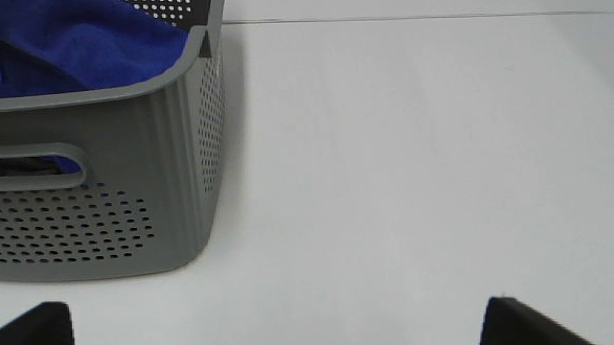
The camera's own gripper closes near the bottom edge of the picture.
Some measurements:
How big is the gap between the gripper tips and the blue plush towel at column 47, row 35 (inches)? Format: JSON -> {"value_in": 17.7}
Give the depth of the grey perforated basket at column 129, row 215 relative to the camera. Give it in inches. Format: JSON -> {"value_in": 13.7}
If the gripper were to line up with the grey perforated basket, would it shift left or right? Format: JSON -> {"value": "left"}
